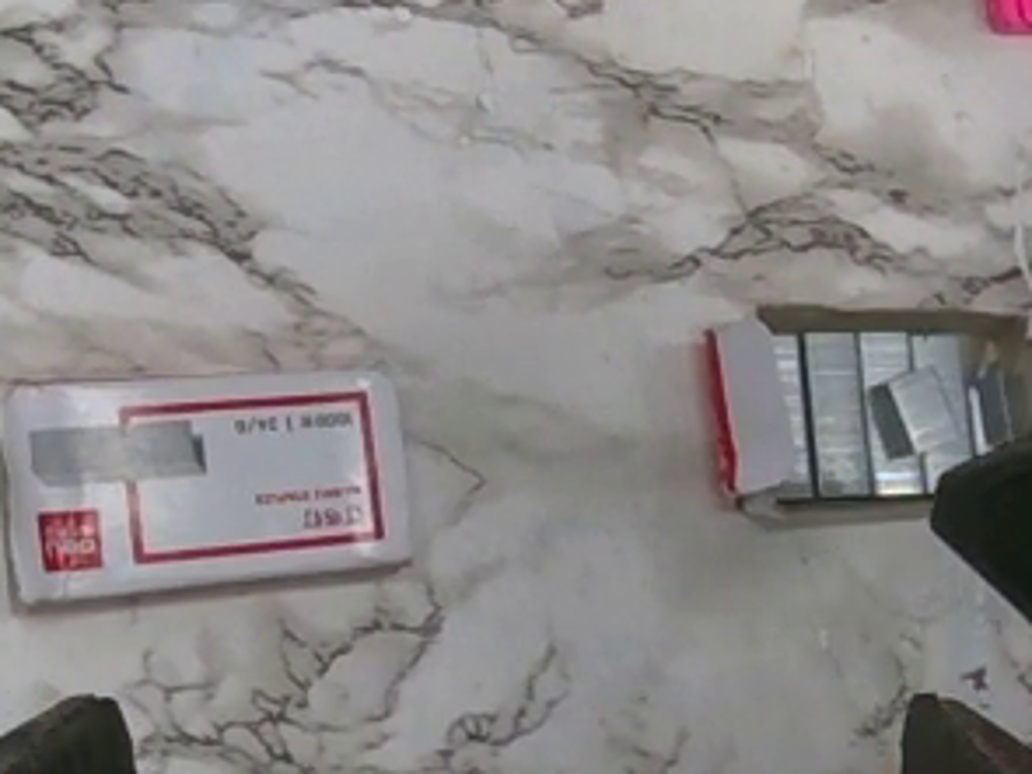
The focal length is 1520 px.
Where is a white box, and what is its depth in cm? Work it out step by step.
Location: (183, 478)
Opposite edges: (5, 496), (405, 454)
Apparent span = √((405 - 5)² + (496 - 454)²) = 402 px
True span ≈ 6.7 cm
Distance = focal length · true span / apparent span = 1520 · 6.7 / 402 = 25.3 cm
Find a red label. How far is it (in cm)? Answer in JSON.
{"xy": [71, 537], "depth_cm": 25.1}
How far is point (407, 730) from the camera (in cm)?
28.3
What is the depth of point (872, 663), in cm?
31.9
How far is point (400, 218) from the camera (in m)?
0.29
